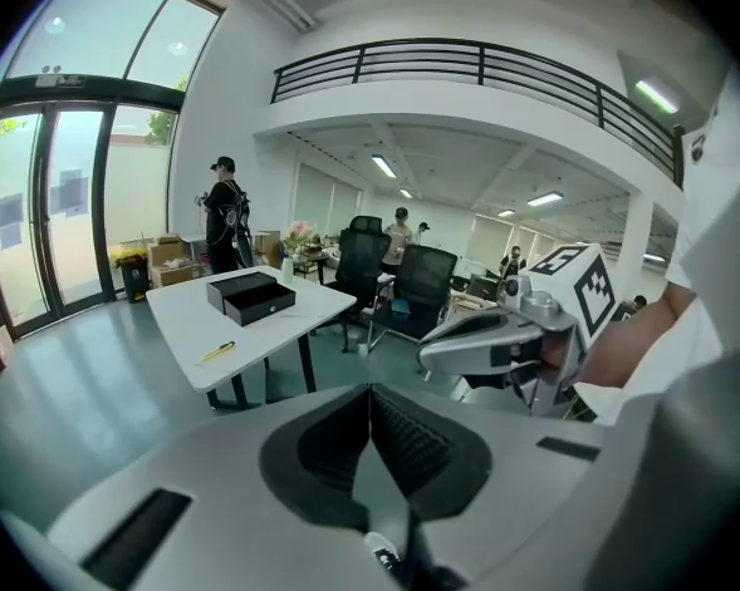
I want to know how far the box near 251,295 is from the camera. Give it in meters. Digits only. 0.65
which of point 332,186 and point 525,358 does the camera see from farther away point 332,186
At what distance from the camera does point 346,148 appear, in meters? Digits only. 3.35
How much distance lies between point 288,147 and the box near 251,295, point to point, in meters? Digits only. 3.87
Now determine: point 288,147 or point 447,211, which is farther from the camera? point 447,211
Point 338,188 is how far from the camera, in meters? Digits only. 4.87
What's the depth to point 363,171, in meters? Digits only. 4.76
